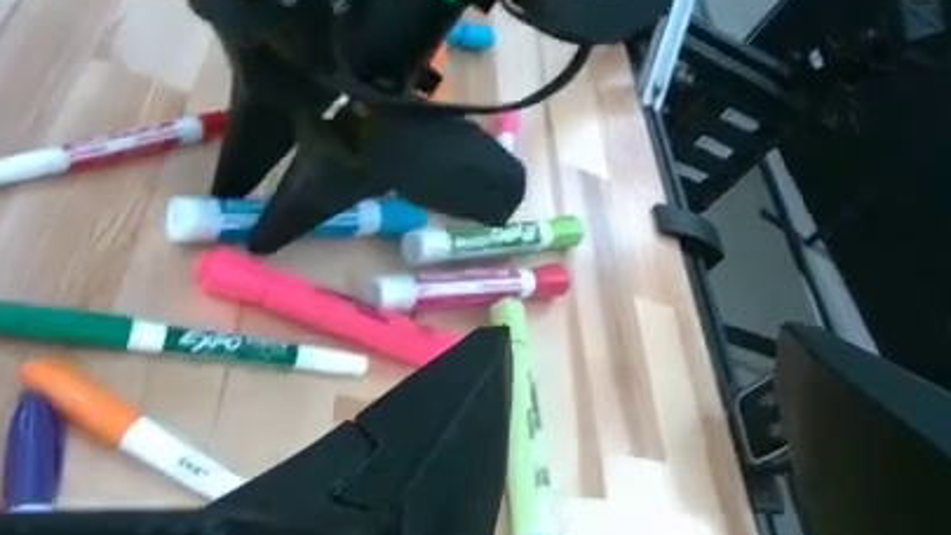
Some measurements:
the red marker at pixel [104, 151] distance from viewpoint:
312 millimetres
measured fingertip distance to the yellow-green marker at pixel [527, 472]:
232 millimetres
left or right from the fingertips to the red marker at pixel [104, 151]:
left
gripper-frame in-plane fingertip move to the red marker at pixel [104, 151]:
209 millimetres left and 21 millimetres down
